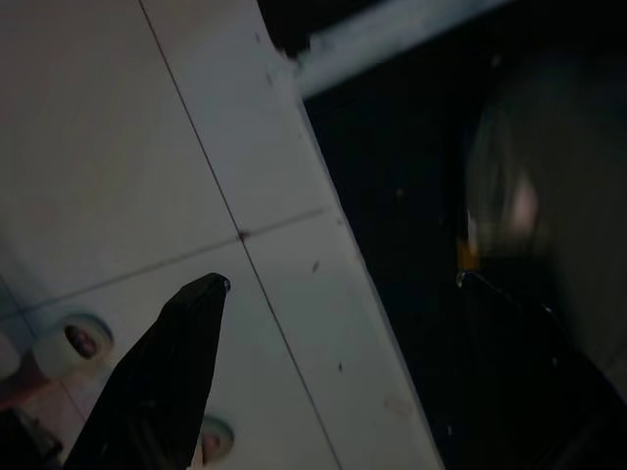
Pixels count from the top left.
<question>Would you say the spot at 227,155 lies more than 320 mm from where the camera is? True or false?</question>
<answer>True.</answer>
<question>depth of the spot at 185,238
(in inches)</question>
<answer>Approximately 22.8 in.</answer>
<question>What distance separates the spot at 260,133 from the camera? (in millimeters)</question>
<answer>Approximately 521 mm.</answer>
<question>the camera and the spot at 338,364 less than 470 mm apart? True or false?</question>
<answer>False.</answer>
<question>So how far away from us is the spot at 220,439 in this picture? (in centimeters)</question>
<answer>Approximately 68.1 cm.</answer>
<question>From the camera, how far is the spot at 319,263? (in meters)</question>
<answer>Approximately 0.554 m.</answer>
